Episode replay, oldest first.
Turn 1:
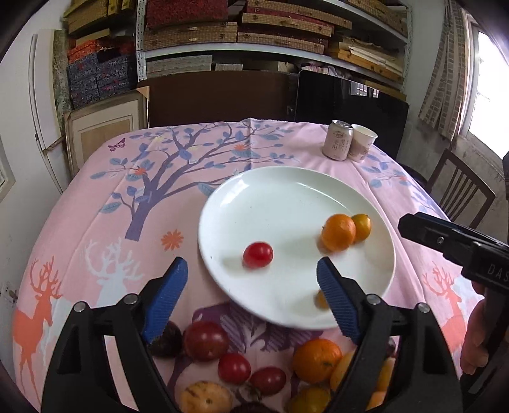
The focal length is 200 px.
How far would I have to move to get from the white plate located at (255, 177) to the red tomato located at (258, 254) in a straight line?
Roughly 14.0 cm in a straight line.
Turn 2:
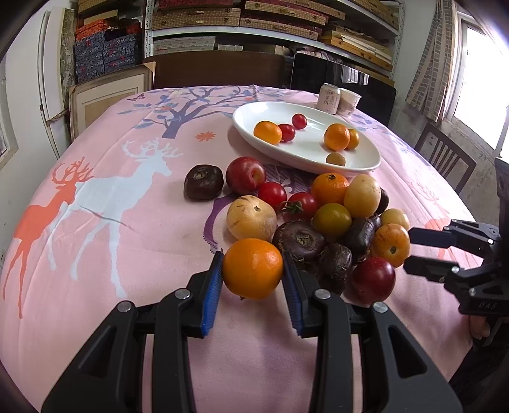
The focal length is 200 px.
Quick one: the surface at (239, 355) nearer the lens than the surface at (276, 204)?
Yes.
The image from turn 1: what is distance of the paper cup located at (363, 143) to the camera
I'd estimate 40.6 cm.
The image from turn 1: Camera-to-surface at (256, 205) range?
Depth: 28.6 cm.
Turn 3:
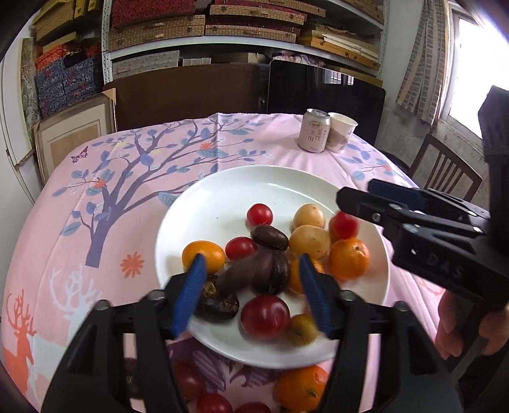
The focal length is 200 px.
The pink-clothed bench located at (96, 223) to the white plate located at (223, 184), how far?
I'd say 20.1 cm.
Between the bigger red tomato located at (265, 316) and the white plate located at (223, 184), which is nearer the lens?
It looks like the bigger red tomato is nearer.
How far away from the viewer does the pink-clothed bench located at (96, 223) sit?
Close to 21.9 cm.
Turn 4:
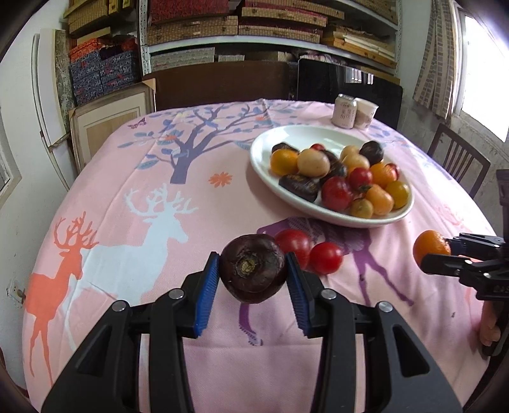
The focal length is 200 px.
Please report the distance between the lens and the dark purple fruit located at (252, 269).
Somewhere near 10.7 cm.
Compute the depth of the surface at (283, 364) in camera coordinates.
That's 11.1 cm.
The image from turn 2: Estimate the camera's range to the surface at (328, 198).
Approximately 18.7 cm.
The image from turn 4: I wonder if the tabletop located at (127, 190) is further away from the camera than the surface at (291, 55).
No.
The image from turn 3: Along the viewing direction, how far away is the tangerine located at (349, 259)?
Approximately 17.1 cm.
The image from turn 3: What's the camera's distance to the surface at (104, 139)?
Roughly 39.8 cm from the viewpoint.
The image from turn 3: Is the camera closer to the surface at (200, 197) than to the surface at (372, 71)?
Yes.
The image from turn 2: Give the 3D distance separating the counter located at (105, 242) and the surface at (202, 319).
About 13.4 cm apart.
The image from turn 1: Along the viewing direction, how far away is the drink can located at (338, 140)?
Approximately 40.7 cm.
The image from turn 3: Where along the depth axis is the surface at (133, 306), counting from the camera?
7.0 cm or so.
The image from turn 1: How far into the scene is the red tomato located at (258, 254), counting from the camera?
The camera is 20.0 cm from the red tomato located at (258, 254).
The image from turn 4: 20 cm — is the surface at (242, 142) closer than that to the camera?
No.
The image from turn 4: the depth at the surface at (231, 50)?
93.2 cm from the camera.
